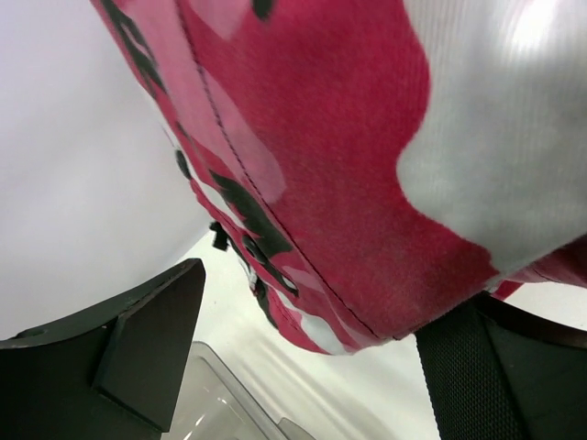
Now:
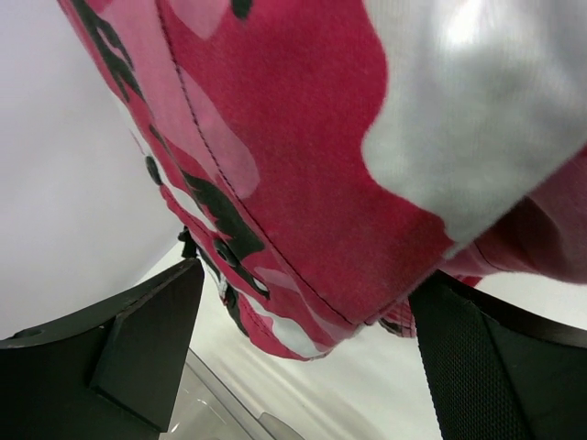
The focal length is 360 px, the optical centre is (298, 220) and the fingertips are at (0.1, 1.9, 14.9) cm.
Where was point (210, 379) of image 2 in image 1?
[229, 379]
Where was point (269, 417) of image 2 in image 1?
[288, 422]
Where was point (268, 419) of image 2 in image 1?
[287, 424]
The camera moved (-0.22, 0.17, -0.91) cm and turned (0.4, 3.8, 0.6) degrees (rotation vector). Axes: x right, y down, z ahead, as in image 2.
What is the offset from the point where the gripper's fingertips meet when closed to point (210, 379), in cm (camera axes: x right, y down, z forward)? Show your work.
In image 1: (229, 379)
Lens distortion: small
Without the rotation = (229, 379) rotated by (-0.4, -3.8, -0.6) degrees = (205, 385)
Parallax in y = 385 - 379 = 6 px, too small to triangulate
Estimated depth: about 36.0 cm
Right of the camera: about -8.9 cm
Down from the camera: about 16.1 cm
Offset = (right, down, depth) - fingertips = (-8.9, 16.1, 36.0) - (0.1, 1.9, 14.9) = (-9.0, 14.2, 21.1) cm
Between the fingers? no
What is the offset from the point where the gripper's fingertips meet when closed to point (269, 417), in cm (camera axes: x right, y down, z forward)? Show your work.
In image 1: (288, 422)
Lens distortion: small
Without the rotation = (288, 422) rotated by (-0.4, -3.8, -0.6) degrees = (266, 426)
Parallax in y = 426 - 417 = 9 px, too small to triangulate
Estimated depth: about 30.3 cm
Right of the camera: about -2.5 cm
Down from the camera: about 16.8 cm
Offset = (right, down, depth) - fingertips = (-2.5, 16.8, 30.3) - (0.1, 1.9, 14.9) = (-2.6, 14.9, 15.4) cm
Between the fingers? no
